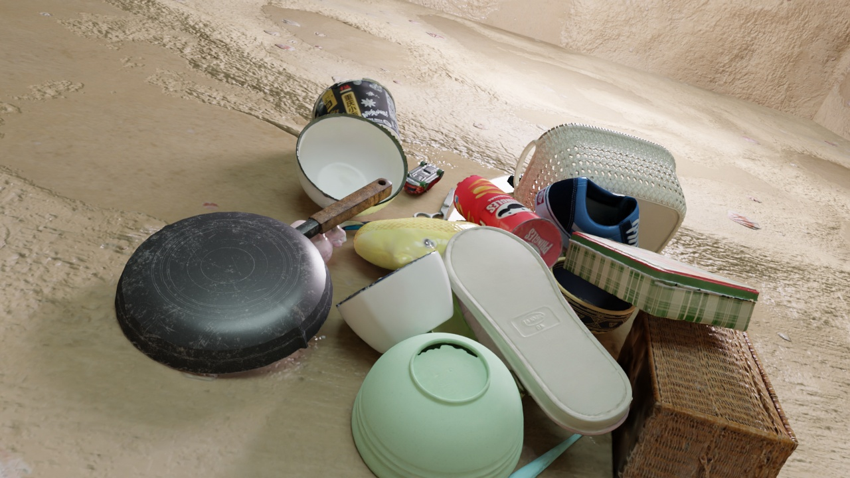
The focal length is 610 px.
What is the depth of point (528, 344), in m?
0.578
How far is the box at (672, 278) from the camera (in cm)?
66.1
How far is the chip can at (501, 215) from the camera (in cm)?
82.0
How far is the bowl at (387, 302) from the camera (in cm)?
60.5
